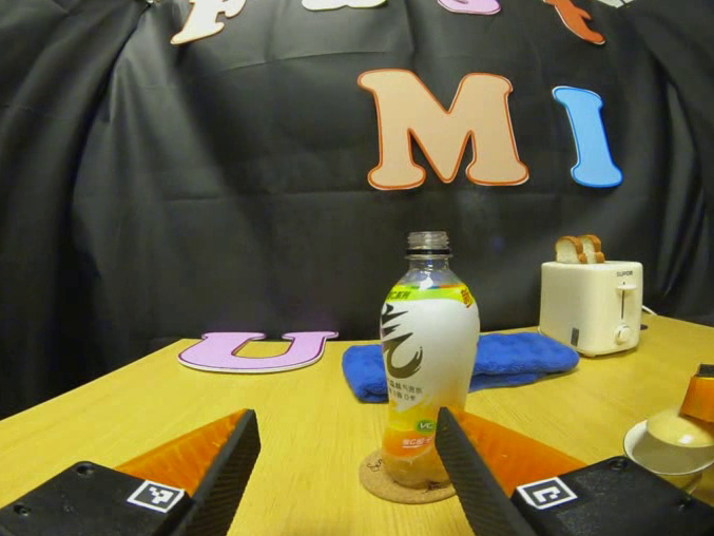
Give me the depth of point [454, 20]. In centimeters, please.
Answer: Roughly 67.7 cm
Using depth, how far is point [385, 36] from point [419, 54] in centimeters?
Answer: Roughly 11.1 cm
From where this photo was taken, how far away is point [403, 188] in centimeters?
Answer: Roughly 69.7 cm
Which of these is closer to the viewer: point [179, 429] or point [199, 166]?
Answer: Point [179, 429]
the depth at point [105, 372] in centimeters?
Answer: Roughly 61.4 cm
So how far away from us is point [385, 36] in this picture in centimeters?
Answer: Roughly 69.0 cm
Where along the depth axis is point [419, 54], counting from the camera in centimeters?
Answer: Roughly 68.8 cm
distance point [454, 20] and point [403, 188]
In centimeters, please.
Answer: Roughly 62.4 cm
